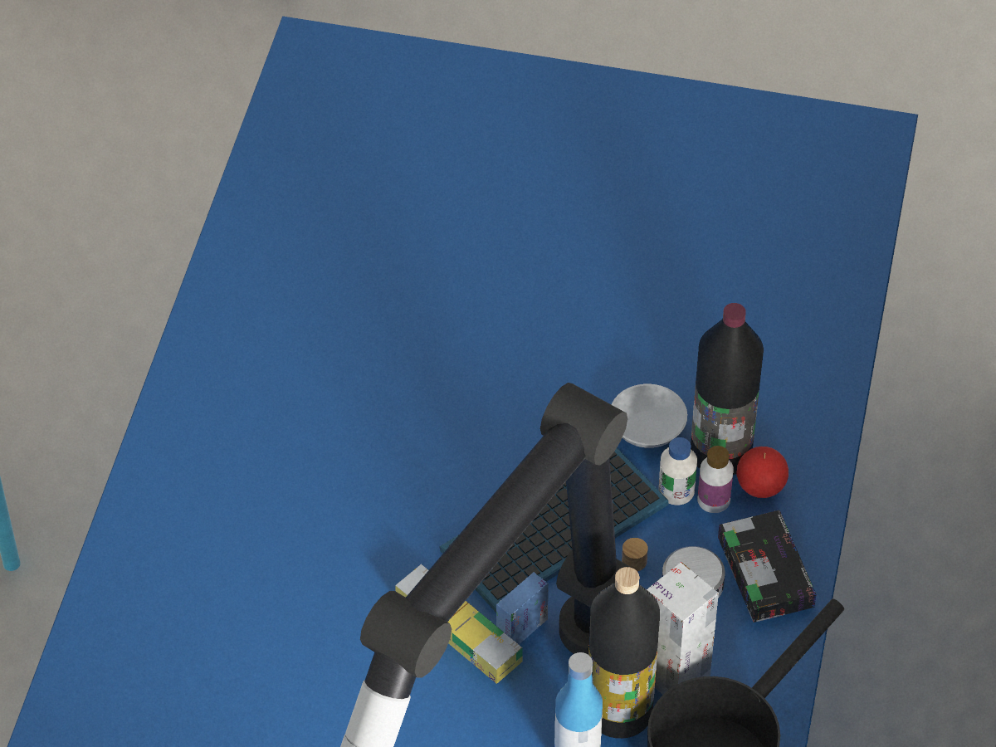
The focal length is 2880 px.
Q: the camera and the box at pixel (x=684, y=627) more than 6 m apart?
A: no
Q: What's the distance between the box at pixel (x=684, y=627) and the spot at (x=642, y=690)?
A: 0.11 m
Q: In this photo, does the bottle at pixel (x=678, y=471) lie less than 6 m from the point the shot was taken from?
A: yes
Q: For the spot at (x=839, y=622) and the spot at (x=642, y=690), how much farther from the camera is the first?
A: 0.93 m
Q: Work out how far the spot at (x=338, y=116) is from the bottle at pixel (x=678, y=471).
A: 0.90 m
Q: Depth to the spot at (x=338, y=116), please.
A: 4.49 m
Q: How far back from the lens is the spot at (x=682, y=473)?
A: 3.96 m
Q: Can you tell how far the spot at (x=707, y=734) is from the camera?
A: 3.78 m
